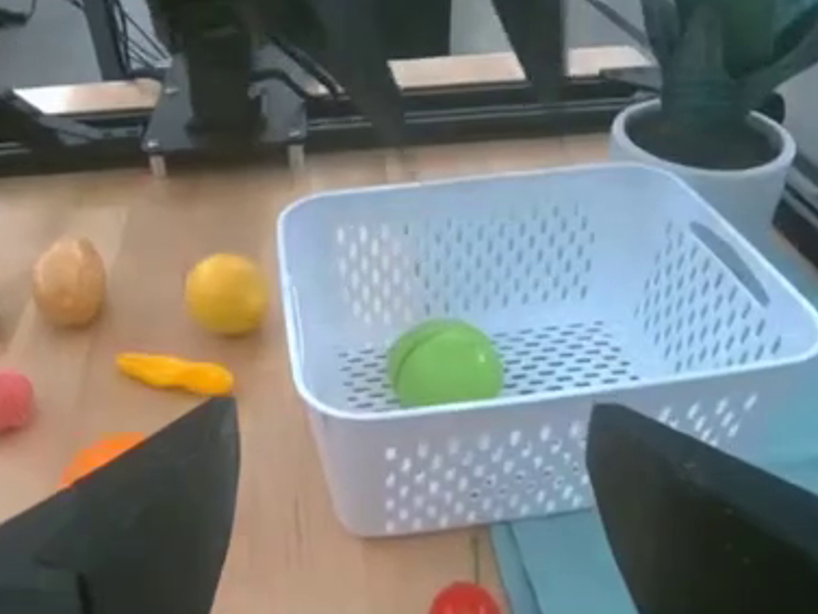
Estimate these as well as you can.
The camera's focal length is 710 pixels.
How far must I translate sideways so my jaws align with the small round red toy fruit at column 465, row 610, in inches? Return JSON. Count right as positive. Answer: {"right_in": 1.2}
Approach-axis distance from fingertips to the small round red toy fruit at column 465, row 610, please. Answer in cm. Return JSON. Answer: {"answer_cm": 10.2}
